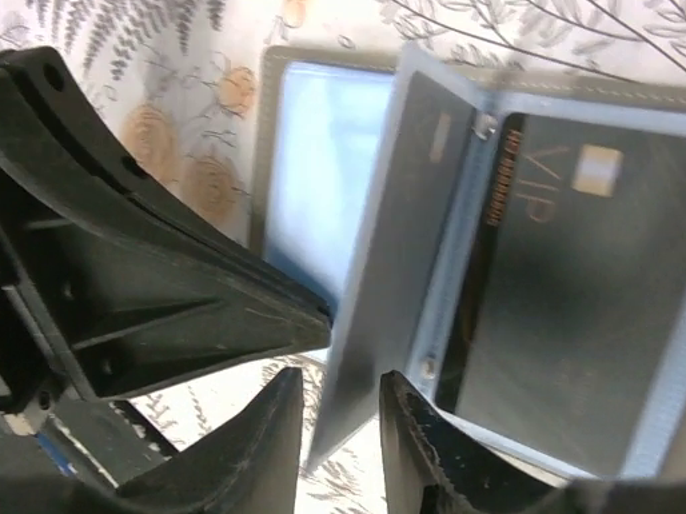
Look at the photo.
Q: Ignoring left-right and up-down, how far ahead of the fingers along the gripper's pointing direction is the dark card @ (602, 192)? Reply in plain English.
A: The along-axis distance from the fingertips to the dark card @ (602, 192) works out to 1.2 inches.
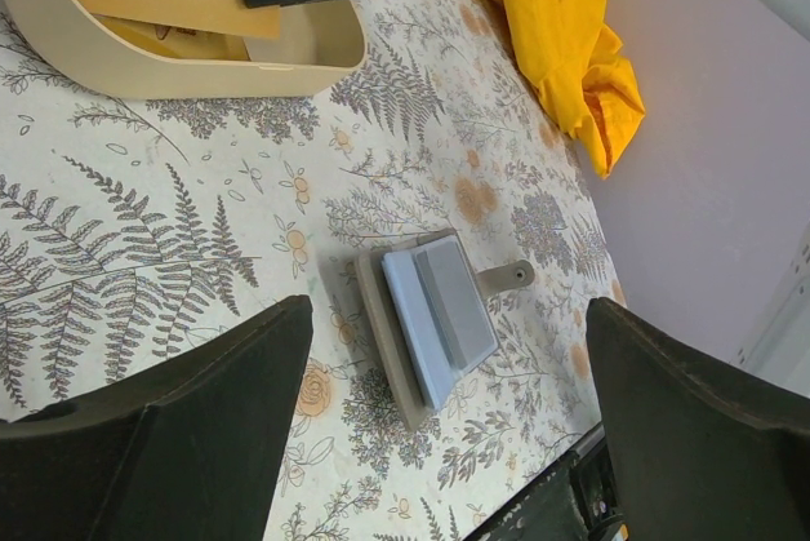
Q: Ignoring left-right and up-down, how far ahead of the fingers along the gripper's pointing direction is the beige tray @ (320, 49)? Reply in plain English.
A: The along-axis distance from the fingertips to the beige tray @ (320, 49) works out to 9.8 inches.
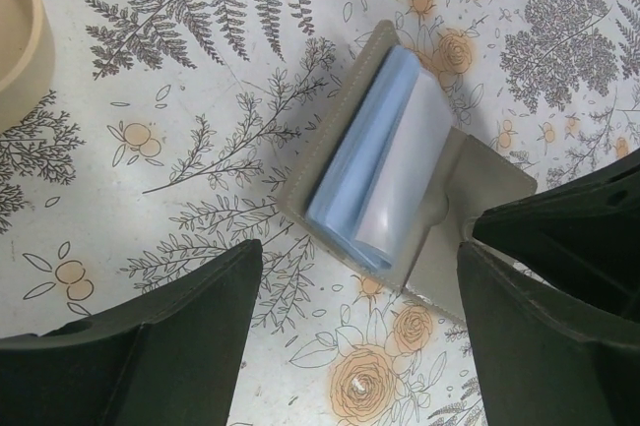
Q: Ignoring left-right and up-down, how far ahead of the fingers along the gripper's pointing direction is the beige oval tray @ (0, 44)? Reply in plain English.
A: The along-axis distance from the fingertips to the beige oval tray @ (0, 44) works out to 2.5 inches.
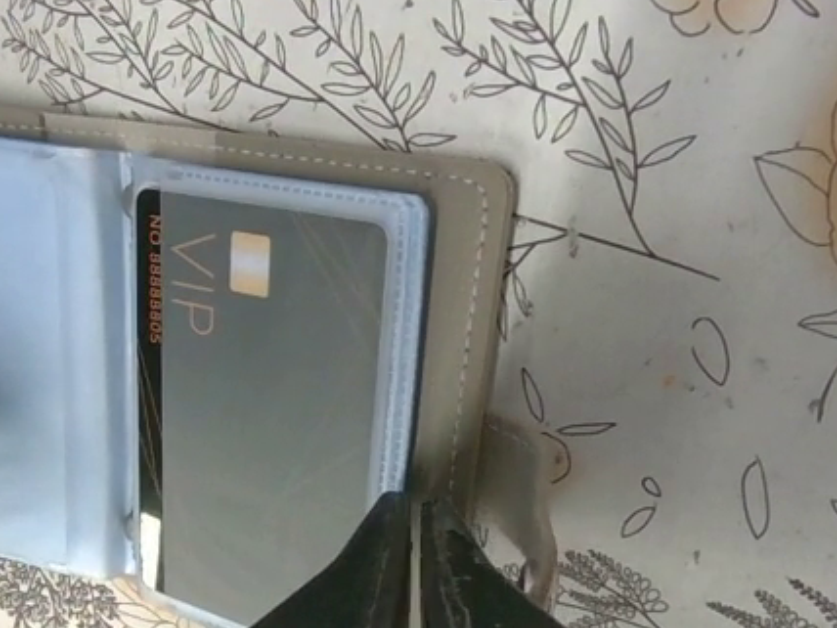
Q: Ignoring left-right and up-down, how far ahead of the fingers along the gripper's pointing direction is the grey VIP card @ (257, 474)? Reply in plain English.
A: The along-axis distance from the fingertips to the grey VIP card @ (257, 474) works out to 0.5 inches.
